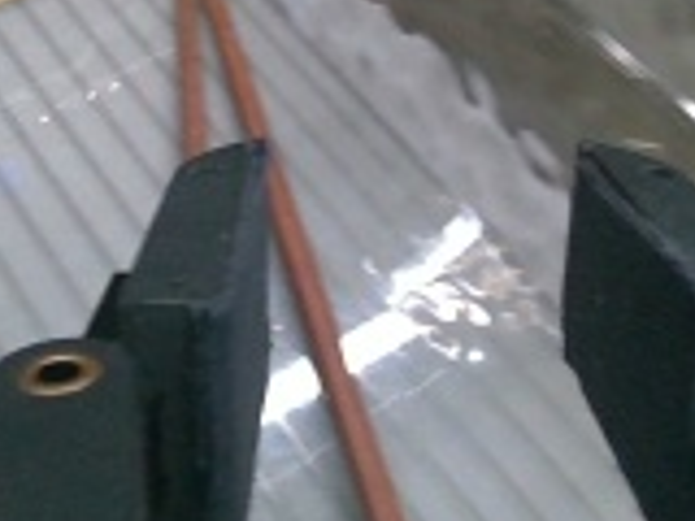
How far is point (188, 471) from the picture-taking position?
7.8cm

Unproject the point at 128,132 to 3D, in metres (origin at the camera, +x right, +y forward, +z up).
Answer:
(-0.056, 0.236, 0.033)

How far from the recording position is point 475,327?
22.0cm

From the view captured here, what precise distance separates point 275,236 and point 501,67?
68 mm

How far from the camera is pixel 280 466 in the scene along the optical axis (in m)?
0.20

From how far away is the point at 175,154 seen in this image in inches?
9.24

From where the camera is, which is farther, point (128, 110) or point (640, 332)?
point (128, 110)

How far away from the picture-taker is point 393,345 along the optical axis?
0.22 m

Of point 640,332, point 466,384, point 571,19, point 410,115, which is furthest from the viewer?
point 410,115

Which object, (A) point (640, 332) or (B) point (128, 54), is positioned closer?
(A) point (640, 332)

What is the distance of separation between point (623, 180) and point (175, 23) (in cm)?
18.8

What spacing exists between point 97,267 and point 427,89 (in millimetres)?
88

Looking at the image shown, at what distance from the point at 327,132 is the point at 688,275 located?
17.2cm

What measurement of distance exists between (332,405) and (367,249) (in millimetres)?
40

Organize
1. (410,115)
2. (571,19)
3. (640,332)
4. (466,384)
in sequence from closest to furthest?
(640,332) < (571,19) < (466,384) < (410,115)

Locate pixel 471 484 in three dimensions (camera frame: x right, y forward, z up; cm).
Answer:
(2.6, 20.3, -4.6)

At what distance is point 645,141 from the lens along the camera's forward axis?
17.4 cm

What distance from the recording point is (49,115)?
0.777 ft

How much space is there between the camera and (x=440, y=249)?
0.751 ft

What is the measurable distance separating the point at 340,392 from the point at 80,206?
7.7 cm

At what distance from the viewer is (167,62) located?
0.25 meters

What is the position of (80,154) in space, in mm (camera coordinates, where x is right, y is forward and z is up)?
(-67, 232, 27)

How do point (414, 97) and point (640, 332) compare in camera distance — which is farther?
point (414, 97)
